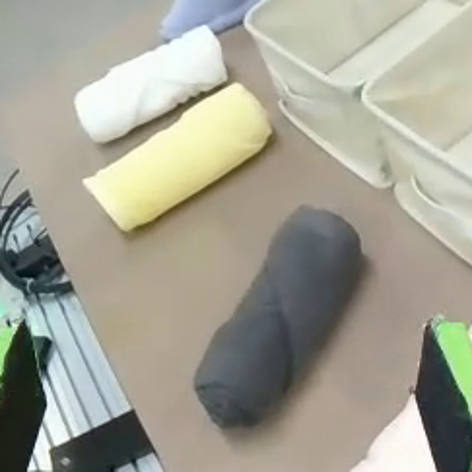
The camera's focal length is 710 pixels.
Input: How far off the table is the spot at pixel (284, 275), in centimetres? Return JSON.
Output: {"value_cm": 8}
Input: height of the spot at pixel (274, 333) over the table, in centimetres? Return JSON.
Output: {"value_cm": 7}
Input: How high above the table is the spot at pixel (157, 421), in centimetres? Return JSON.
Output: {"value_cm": 0}
